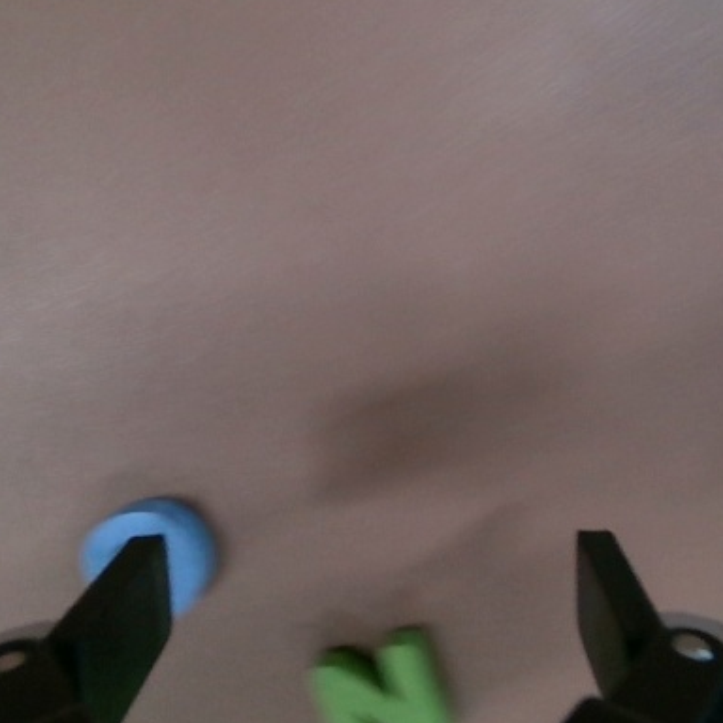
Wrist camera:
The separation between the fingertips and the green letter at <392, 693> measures 5.8 centimeters.
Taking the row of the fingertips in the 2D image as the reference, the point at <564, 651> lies below it.
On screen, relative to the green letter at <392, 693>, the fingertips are higher.
